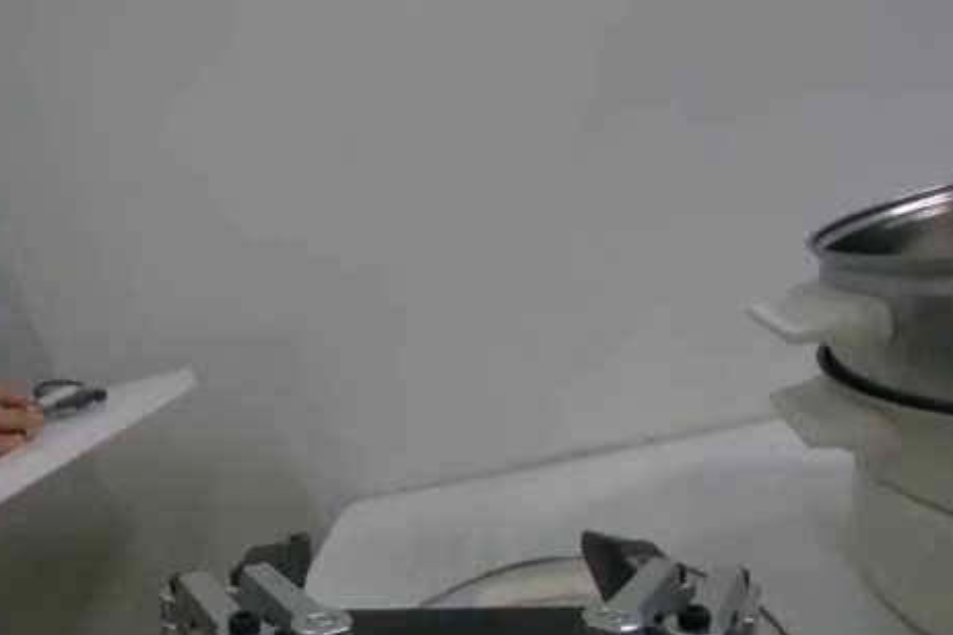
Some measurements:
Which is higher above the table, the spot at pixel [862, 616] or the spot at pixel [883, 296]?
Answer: the spot at pixel [883, 296]
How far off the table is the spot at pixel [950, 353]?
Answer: 171 millimetres
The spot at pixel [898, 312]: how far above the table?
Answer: 189 millimetres
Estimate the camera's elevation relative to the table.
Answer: 291 millimetres
